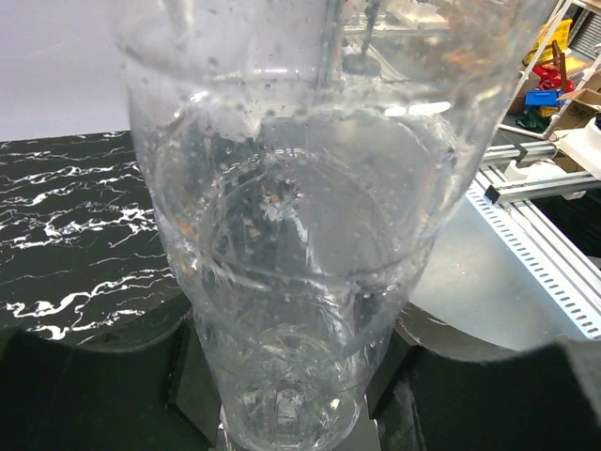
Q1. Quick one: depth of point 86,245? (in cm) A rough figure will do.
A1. Point 86,245 appears at a camera distance of 54 centimetres.

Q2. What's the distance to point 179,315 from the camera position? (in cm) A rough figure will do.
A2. Measured from the camera, point 179,315 is 9 centimetres away.

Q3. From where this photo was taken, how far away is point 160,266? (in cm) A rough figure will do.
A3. The estimated depth of point 160,266 from the camera is 53 centimetres.

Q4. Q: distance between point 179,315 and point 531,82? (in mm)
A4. The 3D distance between point 179,315 and point 531,82 comes to 3057 millimetres.

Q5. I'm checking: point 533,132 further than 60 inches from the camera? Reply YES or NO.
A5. YES

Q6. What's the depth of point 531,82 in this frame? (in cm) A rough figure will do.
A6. The estimated depth of point 531,82 from the camera is 248 centimetres.

